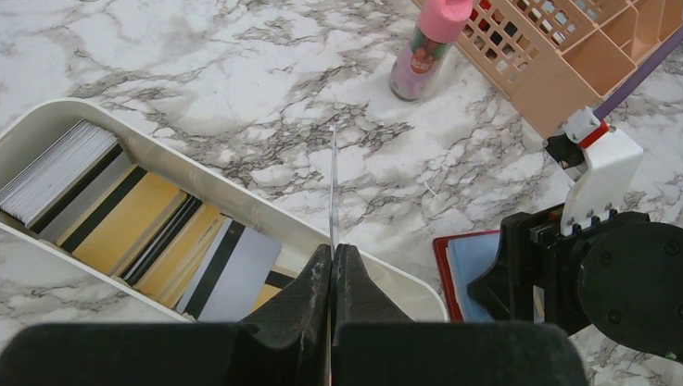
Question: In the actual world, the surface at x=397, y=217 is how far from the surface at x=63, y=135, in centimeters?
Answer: 28.7 centimeters

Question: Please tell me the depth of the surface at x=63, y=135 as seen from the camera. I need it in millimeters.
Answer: 306 millimeters

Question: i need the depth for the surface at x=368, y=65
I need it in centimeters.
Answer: 46.8 centimeters

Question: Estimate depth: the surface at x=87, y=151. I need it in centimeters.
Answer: 30.6 centimeters

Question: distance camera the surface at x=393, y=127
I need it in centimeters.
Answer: 44.1 centimeters

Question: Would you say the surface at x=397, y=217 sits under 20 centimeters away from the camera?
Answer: no

